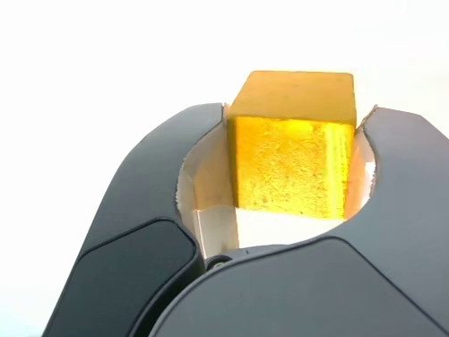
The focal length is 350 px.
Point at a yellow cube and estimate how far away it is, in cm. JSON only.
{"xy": [292, 119], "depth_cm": 10.1}
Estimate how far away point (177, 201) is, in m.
0.078
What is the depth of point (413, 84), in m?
0.147
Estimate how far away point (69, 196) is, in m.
0.257
